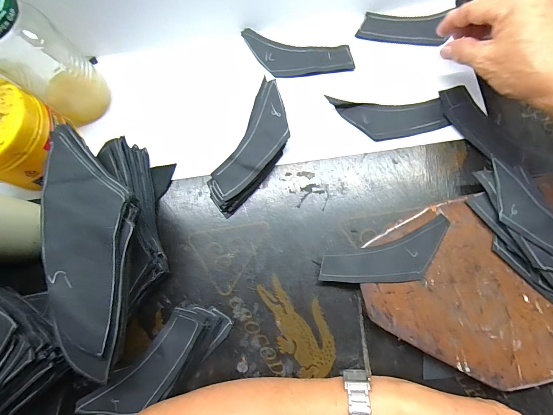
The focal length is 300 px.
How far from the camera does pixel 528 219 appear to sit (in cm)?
28.4

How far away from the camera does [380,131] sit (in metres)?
0.341

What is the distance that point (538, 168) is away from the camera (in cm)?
31.2

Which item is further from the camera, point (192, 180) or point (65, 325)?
point (192, 180)

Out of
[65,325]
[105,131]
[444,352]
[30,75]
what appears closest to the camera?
[65,325]

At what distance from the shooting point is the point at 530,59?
239 millimetres

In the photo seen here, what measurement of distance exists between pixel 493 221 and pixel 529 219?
0.028 metres

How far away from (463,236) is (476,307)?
0.067m

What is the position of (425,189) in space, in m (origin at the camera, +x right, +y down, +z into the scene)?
(0.160, -0.019, 0.329)

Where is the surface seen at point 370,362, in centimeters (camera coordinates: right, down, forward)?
(9.4, 15.4, 30.0)

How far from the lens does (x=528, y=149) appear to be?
322 millimetres

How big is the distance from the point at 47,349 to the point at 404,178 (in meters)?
0.384

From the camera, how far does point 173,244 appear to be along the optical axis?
13.19 inches

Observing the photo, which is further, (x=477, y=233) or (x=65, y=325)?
(x=477, y=233)

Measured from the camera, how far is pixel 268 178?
1.120 ft

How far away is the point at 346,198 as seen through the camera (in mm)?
333

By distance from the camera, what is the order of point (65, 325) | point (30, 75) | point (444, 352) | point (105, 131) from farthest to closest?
point (105, 131) → point (30, 75) → point (444, 352) → point (65, 325)

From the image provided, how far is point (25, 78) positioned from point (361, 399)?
0.439 metres

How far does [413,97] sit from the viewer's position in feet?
1.143

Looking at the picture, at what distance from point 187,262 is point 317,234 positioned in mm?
146

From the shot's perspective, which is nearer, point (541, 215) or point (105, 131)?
point (541, 215)

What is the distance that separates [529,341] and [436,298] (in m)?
0.085

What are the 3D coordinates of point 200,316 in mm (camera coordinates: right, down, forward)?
(-75, 106, 290)
